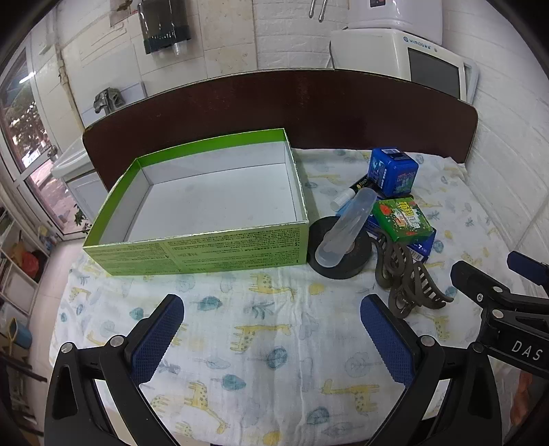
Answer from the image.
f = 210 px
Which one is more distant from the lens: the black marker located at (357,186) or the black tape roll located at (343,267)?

black marker

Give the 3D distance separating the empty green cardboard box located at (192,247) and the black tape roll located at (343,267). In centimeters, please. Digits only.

15.2

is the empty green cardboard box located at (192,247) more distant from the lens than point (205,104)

no

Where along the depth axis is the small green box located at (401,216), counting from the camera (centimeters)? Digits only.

21.7

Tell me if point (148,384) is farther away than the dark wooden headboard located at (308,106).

no

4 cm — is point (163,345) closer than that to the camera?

no

